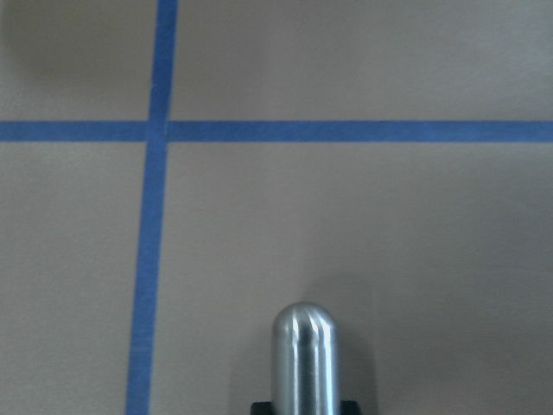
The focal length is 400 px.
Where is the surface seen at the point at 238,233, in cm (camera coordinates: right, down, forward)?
(-1.6, 1.0, 17.0)

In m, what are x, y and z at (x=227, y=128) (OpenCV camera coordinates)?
(-0.022, -0.036, 0.177)

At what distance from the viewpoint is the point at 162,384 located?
0.533 feet

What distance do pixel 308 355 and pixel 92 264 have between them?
98 mm

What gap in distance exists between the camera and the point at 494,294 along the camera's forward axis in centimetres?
16.3

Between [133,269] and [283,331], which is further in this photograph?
[133,269]

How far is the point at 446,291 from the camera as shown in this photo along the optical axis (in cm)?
16.4

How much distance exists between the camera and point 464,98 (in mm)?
175

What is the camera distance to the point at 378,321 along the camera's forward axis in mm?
163

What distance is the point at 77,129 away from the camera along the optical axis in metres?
0.180

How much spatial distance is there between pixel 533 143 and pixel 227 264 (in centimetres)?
14.0

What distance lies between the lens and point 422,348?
0.528 ft

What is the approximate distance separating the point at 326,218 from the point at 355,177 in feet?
0.071

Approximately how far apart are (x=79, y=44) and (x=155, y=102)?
0.047 m

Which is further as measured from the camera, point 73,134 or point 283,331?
point 73,134

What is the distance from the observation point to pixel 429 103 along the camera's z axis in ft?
0.576

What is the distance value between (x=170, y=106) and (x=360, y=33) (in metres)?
0.092

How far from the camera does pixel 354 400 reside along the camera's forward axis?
15.9cm

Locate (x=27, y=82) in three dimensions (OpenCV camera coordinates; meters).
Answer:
(-0.115, -0.059, 0.184)

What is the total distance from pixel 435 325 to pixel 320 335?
51 mm
